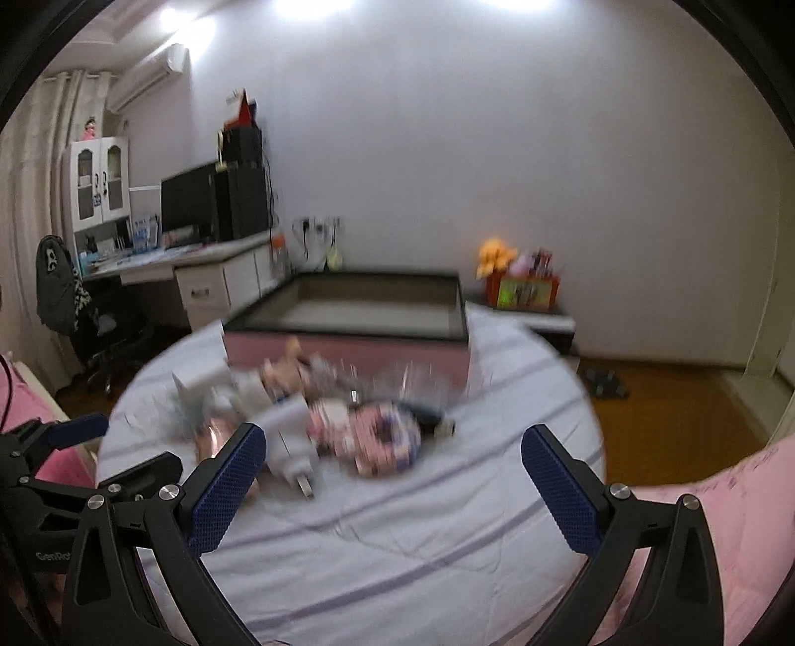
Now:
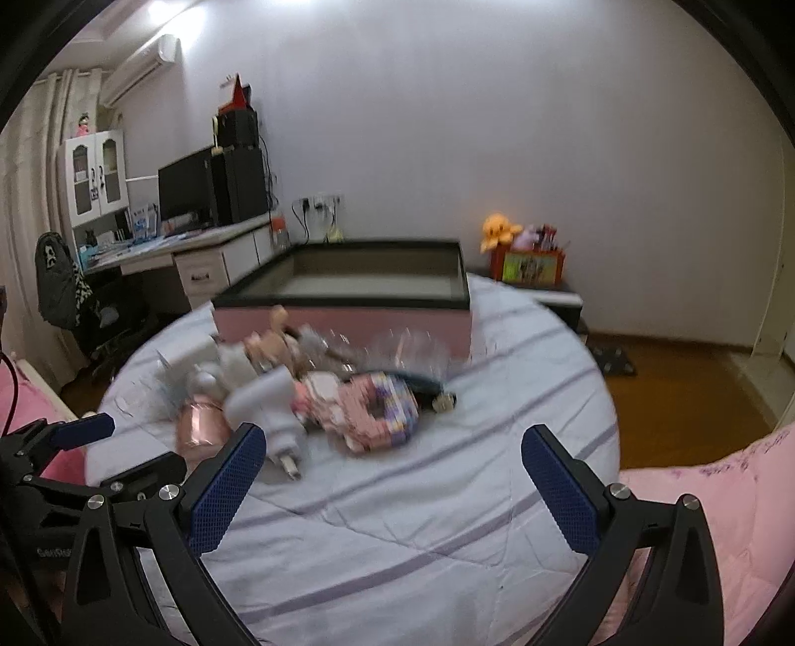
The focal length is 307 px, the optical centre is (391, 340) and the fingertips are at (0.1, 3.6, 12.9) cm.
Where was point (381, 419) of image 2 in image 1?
[388, 445]
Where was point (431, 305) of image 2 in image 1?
[432, 339]
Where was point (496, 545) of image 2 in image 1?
[492, 555]
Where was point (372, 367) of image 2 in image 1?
[378, 396]
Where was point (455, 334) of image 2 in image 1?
[455, 367]
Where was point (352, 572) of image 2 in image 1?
[363, 580]
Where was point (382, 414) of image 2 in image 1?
[389, 440]
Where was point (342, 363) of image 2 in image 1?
[349, 391]
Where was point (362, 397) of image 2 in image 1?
[371, 424]
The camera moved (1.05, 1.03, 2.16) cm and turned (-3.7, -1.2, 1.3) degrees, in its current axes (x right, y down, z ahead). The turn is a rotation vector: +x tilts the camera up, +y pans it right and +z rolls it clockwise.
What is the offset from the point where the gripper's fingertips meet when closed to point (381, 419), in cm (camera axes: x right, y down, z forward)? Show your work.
Same point in image 1: (388, 445)
Lens distortion: small
Corrected for the turn = (388, 445) rotated by (3.7, 1.2, -1.3) degrees = (397, 423)
Shift in x = 397 − 381 = 16 px
Pixels from centre = 397 − 391 = 6 px
Depth = (focal length × move right − pixels from centre × move ahead) / shift = (307 × 1.05 − 6 × 2.16) / 16 = (322.35 − 12.96) / 16 = 309.39 / 16 = 19.3 cm
Right of the camera = (x − centre x) × depth / focal length = (381 − 391) × 19.3 / 307 = -0.6 cm
Down from the camera = (y − centre y) × depth / focal length = (419 − 340) × 19.3 / 307 = 5.0 cm
Offset = (right, down, depth) − fingertips = (-0.6, 5.0, 19.3) − (0.1, 3.6, 12.9) = (-0.7, 1.4, 6.4) cm
Between the fingers? no
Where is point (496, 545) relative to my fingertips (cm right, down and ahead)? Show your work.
Same point in image 1: (492, 555)
Lens distortion: too large to triangulate
Depth ≈ 12.7 cm
Right of the camera ≈ 5.5 cm
Down from the camera ≈ 10.7 cm
Offset = (right, down, depth) − fingertips = (5.5, 10.7, 12.7) − (0.1, 3.6, 12.9) = (5.4, 7.1, -0.2) cm
Between the fingers? no
